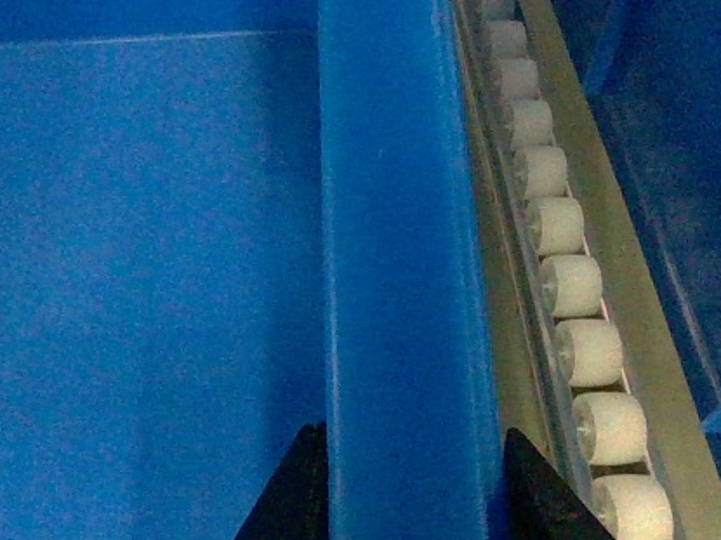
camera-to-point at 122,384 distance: 22.9 cm.
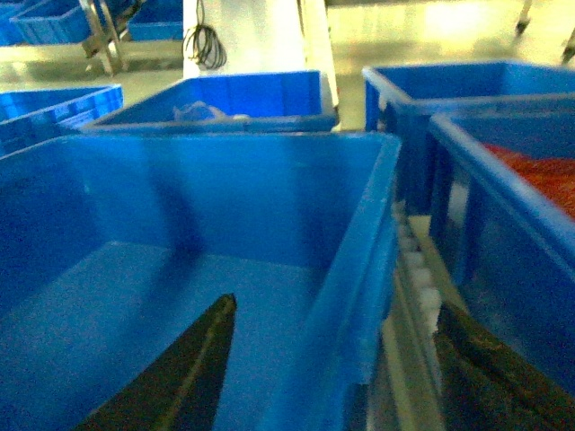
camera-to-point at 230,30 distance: 109.4 cm.
